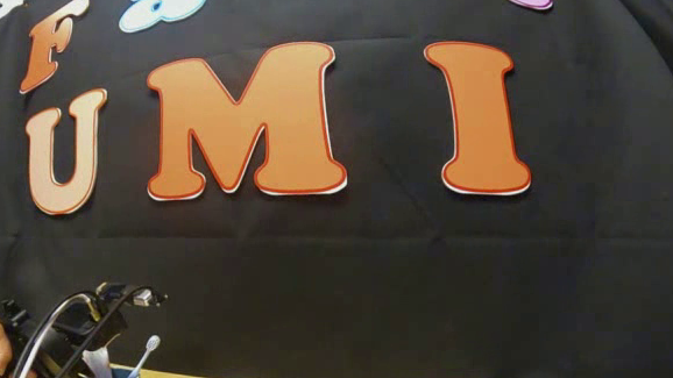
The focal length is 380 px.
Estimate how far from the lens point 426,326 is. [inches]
22.1

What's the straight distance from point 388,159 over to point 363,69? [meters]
0.176

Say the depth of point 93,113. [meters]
0.665

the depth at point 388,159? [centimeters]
57.4

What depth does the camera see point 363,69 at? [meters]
0.592

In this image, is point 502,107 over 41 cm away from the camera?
yes

